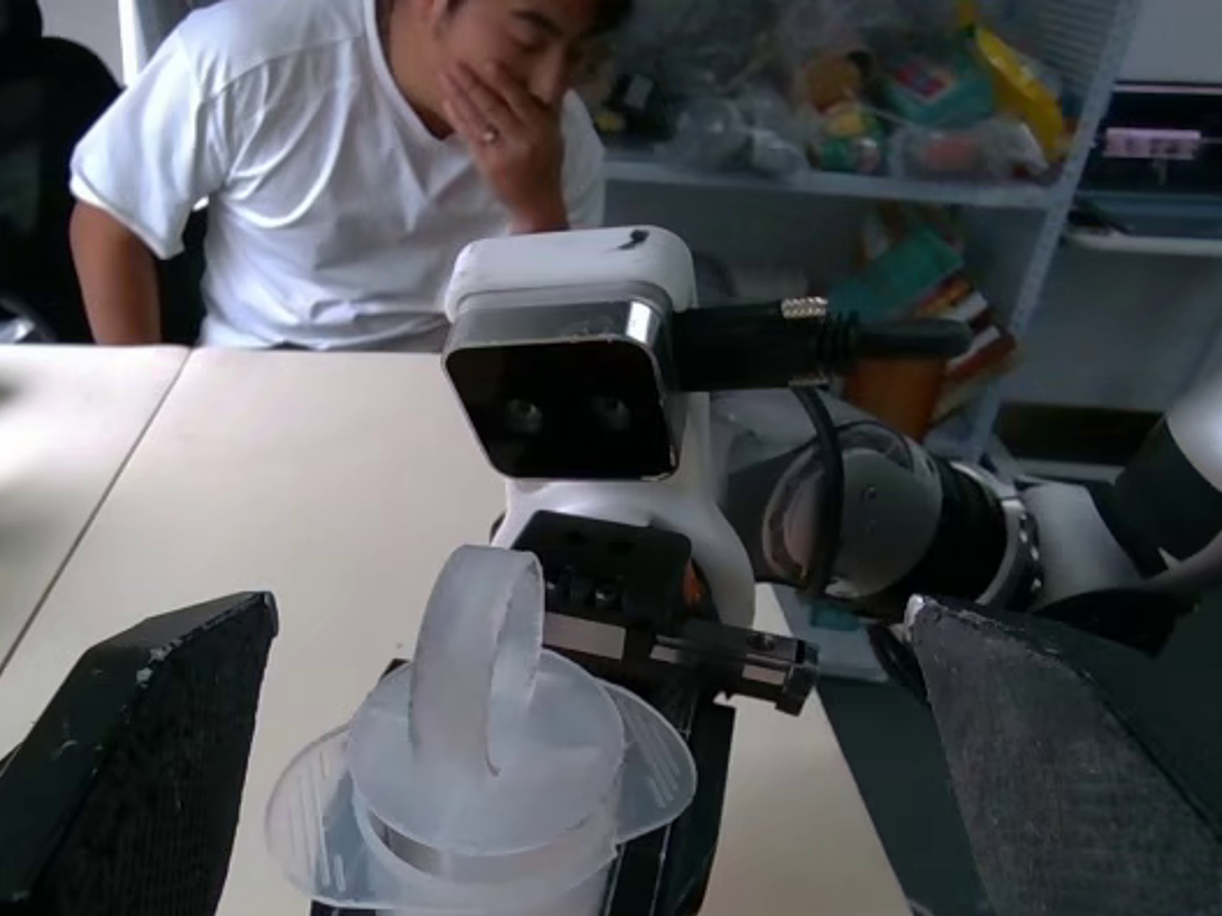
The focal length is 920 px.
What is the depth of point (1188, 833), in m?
0.060
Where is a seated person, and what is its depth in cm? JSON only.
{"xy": [367, 163], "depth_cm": 91.2}
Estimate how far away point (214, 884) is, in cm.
8.4
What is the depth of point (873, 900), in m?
0.339
